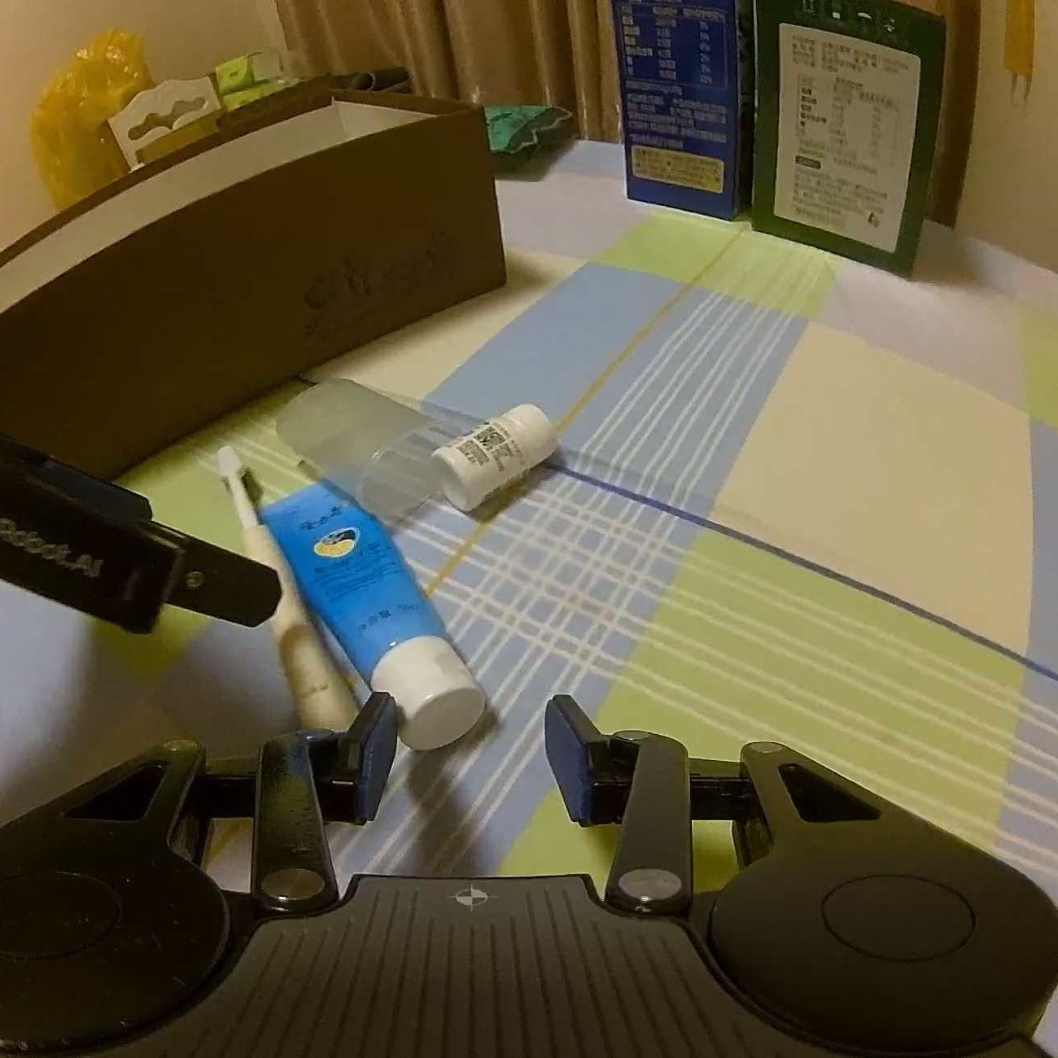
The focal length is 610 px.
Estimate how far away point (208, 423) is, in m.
0.312
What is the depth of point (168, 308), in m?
0.252
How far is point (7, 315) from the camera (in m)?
0.204
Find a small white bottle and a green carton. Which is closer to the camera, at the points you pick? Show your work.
Small white bottle: pixel (491, 455), depth: about 22.9 cm
Green carton: pixel (846, 131), depth: about 25.5 cm
Depths: 22.9 < 25.5
Answer: small white bottle
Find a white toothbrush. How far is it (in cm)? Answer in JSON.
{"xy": [302, 642], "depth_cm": 18.6}
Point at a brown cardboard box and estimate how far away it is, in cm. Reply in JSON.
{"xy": [227, 300], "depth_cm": 26.6}
